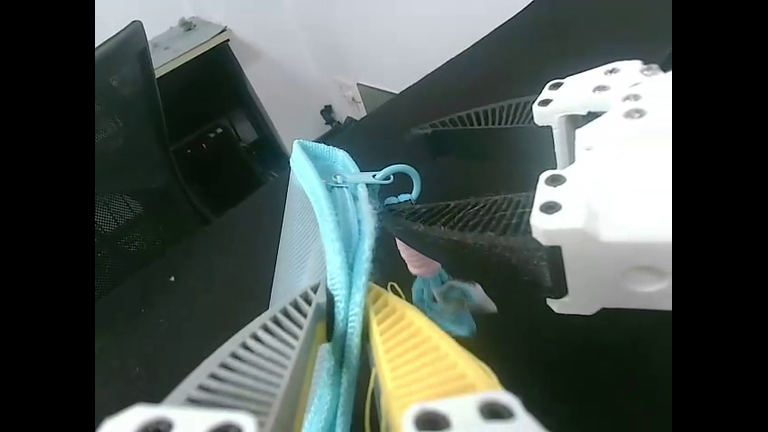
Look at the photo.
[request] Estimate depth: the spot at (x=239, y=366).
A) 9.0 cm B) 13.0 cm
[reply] A
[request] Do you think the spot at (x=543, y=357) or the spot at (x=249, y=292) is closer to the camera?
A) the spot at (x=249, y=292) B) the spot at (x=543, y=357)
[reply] B
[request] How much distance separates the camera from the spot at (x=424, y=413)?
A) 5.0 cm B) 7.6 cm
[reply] B
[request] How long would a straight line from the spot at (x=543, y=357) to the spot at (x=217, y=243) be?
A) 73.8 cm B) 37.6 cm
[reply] B
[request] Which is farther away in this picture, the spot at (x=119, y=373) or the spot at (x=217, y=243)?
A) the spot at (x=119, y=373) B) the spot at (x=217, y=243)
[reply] B
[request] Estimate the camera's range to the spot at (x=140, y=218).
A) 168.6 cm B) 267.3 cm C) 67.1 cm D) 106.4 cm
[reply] C
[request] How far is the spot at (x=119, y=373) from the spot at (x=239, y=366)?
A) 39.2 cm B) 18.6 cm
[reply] A
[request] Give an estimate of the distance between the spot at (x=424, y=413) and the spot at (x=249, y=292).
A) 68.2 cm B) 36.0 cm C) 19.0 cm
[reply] B
